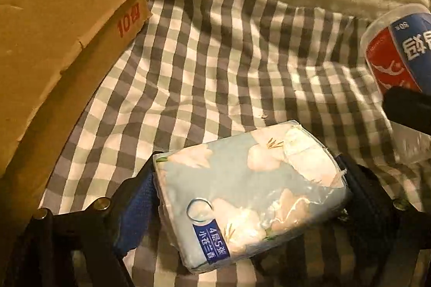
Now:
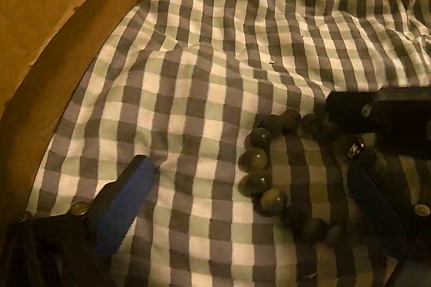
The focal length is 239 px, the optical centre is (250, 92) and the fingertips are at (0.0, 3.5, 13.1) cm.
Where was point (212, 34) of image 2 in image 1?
[205, 85]
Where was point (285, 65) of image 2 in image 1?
[277, 120]
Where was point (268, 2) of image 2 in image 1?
[261, 53]
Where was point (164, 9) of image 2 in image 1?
[157, 57]
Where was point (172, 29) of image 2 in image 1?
[165, 79]
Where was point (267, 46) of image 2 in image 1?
[259, 99]
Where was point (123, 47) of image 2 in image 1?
[114, 103]
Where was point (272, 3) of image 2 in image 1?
[265, 53]
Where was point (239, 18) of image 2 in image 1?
[233, 68]
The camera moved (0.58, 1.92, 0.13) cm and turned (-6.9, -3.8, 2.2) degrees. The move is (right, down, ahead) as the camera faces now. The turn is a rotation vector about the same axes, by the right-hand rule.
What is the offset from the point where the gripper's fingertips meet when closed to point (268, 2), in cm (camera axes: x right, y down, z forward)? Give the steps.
Same point in image 1: (261, 53)
Lens distortion: too large to triangulate
Depth ≈ 19.4 cm
Right of the camera ≈ 1.5 cm
Down from the camera ≈ -7.6 cm
Offset = (right, down, depth) − fingertips = (1.5, -7.6, 19.4) − (0.0, 3.5, 13.1) = (1.5, -11.1, 6.3) cm
Is that point where the fingertips would close? no
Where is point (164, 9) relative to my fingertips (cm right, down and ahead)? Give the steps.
Same point in image 1: (157, 57)
Lens distortion: too large to triangulate
Depth ≈ 17.0 cm
Right of the camera ≈ -6.8 cm
Down from the camera ≈ -6.4 cm
Offset = (right, down, depth) − fingertips = (-6.8, -6.4, 17.0) − (0.0, 3.5, 13.1) = (-6.8, -9.9, 3.9) cm
Is that point where the fingertips would close? no
